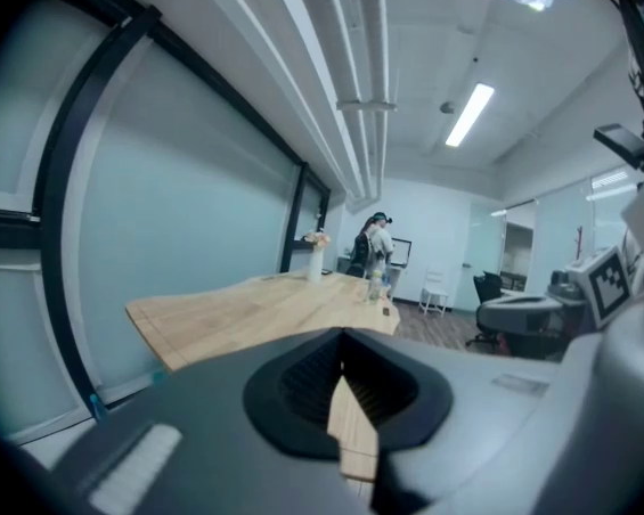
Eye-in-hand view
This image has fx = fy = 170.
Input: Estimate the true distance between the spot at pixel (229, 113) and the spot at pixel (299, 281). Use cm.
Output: 117.0 cm
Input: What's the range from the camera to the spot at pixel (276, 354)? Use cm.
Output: 7.5 cm
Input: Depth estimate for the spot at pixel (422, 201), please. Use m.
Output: 3.162 m
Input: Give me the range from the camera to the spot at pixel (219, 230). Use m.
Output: 1.059 m
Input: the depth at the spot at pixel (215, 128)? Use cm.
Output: 78.3 cm
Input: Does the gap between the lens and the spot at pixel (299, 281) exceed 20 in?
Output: yes
